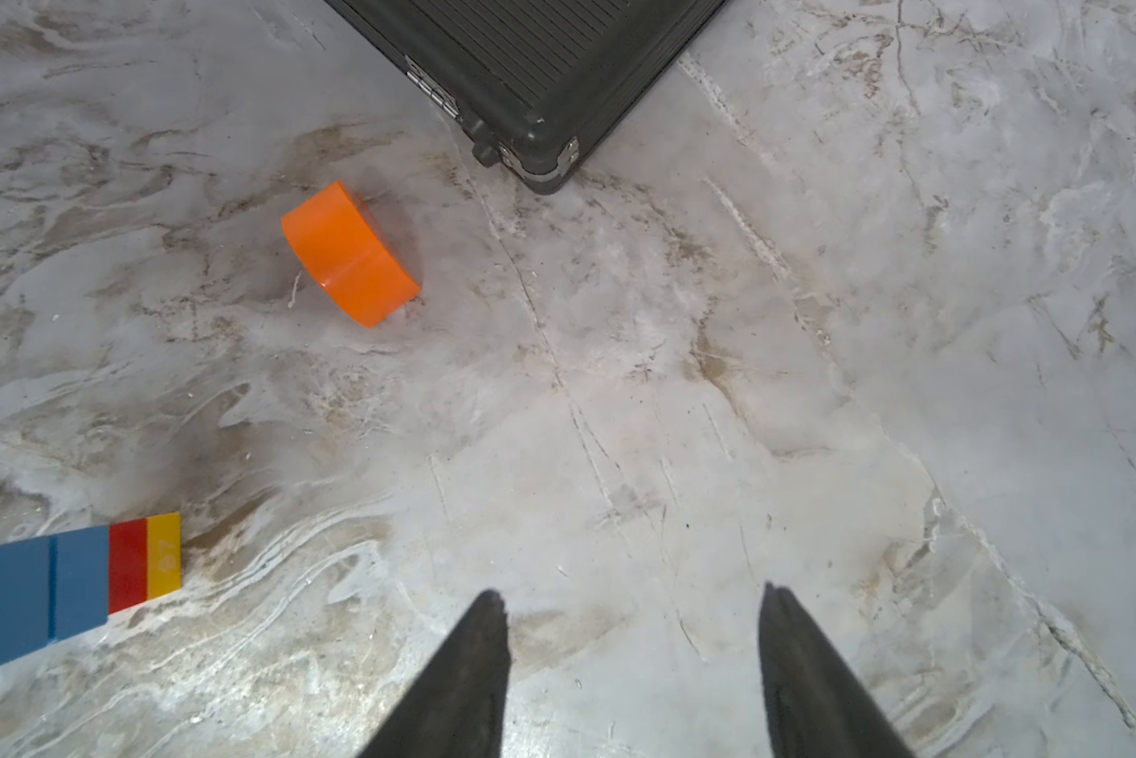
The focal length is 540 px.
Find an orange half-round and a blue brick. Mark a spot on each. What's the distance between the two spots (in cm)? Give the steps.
Orange half-round: pixel (331, 230), depth: about 24.5 cm
Blue brick: pixel (79, 548), depth: about 18.6 cm
Offset across the image: about 12.3 cm
Depth offset = 24.5 - 18.6 = 5.9 cm
Distance = sqrt(offset across the image^2 + depth offset^2) = sqrt(12.3^2 + 5.9^2) = 13.6 cm
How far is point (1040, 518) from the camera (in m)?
0.28
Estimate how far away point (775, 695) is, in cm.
8.6
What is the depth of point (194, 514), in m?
0.25
